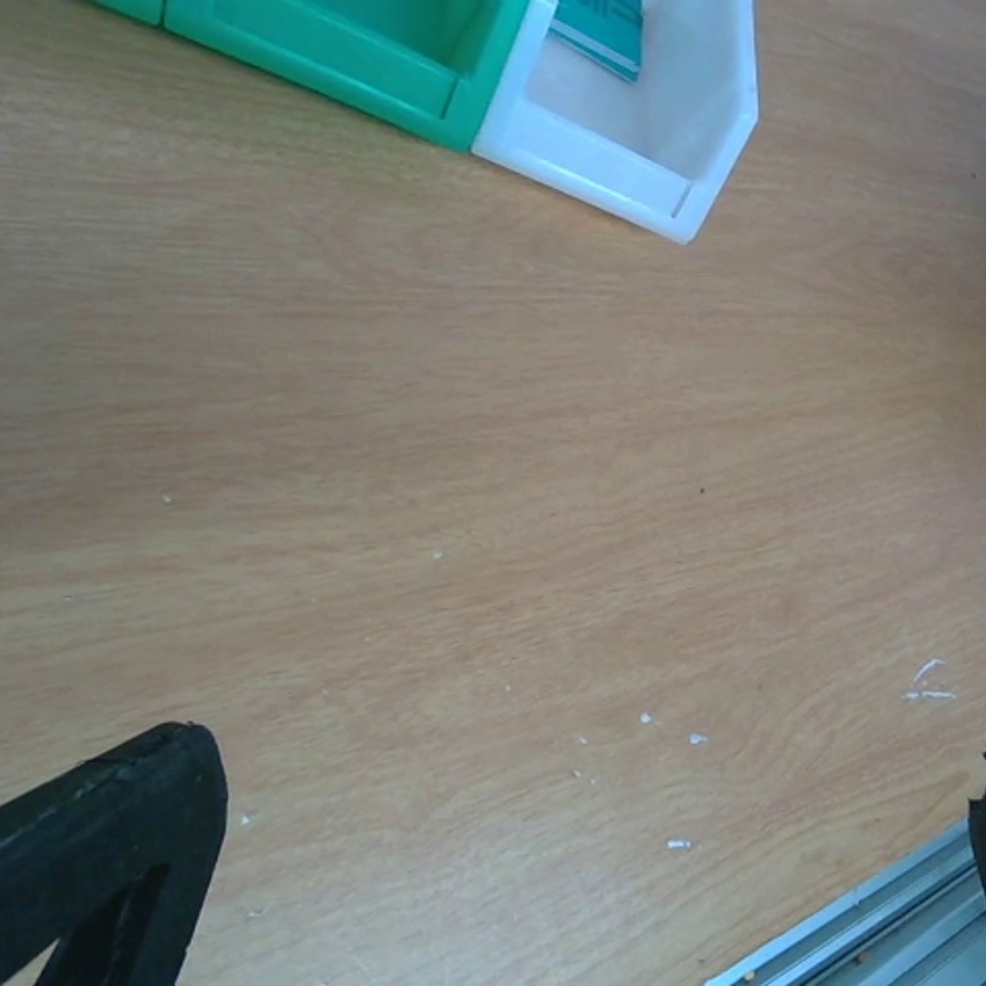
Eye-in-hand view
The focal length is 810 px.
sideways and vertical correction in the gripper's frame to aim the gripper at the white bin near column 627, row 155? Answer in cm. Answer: 1.1 to the right and 4.8 up
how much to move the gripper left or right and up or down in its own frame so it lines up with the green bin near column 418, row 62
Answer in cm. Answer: 7.7 to the left and 8.6 up
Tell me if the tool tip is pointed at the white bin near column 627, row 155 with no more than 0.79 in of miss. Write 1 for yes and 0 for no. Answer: 0
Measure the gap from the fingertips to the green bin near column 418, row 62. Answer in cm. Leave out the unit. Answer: 32.0
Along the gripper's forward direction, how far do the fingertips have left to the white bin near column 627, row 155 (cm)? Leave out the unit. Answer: 33.7
